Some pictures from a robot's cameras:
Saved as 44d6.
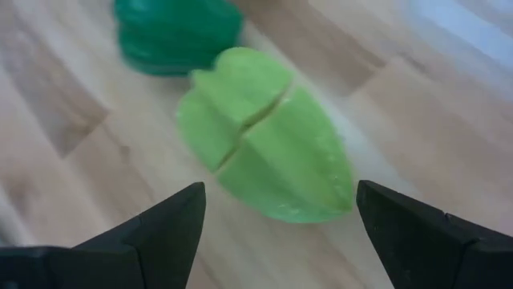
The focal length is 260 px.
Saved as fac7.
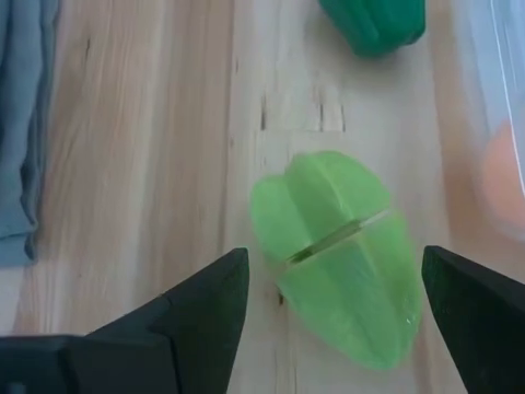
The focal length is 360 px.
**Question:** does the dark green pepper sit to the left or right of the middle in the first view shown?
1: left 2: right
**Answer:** 1

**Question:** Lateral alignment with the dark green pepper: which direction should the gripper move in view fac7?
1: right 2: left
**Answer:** 1

